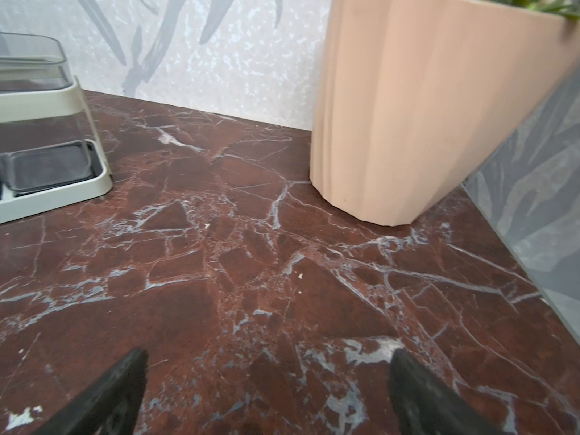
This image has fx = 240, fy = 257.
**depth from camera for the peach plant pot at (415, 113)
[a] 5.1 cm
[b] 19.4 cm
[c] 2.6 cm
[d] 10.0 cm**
[b]

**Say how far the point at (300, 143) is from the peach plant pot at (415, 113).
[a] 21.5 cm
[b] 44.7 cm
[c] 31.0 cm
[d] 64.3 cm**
[a]

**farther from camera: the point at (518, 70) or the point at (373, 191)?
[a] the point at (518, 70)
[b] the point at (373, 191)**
[b]

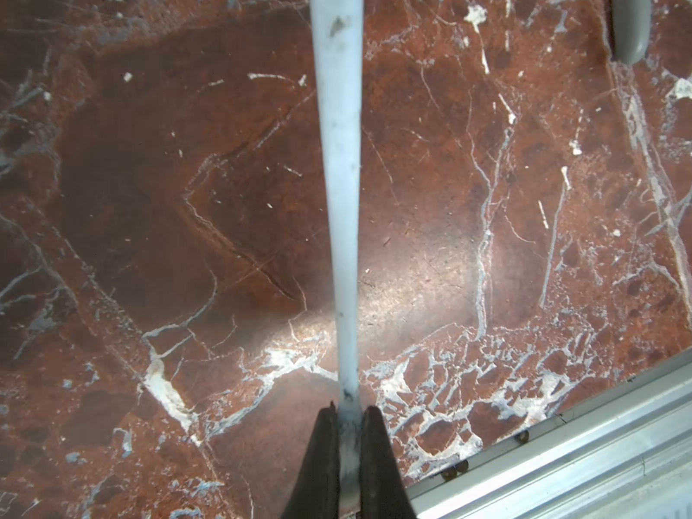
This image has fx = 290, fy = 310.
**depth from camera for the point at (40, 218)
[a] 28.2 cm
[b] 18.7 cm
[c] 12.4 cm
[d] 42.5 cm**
[c]

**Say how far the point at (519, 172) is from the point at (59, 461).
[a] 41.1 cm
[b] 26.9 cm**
[b]

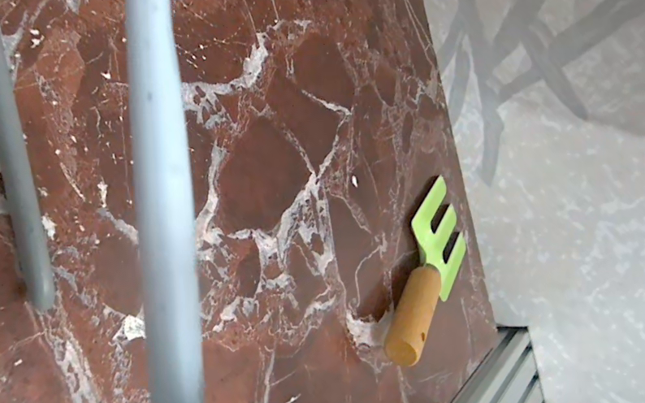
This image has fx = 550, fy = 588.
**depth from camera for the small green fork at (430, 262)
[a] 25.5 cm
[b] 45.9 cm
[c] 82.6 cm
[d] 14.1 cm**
[b]

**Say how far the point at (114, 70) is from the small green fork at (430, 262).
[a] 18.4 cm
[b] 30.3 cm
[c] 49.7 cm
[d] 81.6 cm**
[b]

